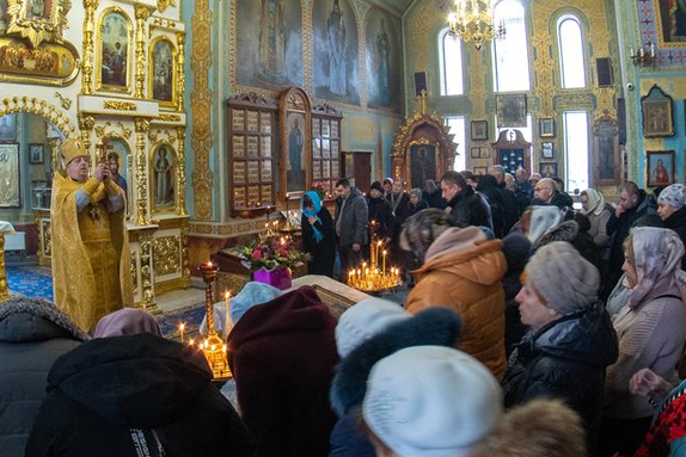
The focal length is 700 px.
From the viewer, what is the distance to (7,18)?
9.08m

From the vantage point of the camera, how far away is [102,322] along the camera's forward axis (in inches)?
102

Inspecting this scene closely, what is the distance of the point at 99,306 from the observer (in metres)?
7.58

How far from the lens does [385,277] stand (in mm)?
8356

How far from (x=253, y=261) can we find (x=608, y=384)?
11.3ft

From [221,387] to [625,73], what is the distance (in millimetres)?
10207

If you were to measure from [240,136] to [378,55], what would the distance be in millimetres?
7732

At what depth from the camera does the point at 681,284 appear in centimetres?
329

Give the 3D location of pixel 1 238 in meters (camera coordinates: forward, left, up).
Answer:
(11.75, 5.42, -0.18)

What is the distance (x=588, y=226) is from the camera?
21.5ft

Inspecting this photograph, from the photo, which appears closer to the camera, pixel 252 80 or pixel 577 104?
pixel 252 80

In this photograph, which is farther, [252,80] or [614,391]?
[252,80]

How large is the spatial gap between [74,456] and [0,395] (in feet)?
2.57

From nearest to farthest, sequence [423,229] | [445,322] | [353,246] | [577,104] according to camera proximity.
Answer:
[445,322] → [423,229] → [353,246] → [577,104]

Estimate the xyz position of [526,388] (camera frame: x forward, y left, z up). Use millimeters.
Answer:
(2481, -666, -581)

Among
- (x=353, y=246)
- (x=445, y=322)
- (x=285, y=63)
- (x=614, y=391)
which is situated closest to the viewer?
(x=445, y=322)

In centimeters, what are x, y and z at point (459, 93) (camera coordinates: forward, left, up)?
(2154, -356, 409)

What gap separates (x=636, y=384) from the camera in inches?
105

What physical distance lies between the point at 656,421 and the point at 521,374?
507 mm

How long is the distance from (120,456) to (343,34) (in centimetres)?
1696

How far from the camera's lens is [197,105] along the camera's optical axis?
43.6ft

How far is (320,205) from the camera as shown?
9.66 meters
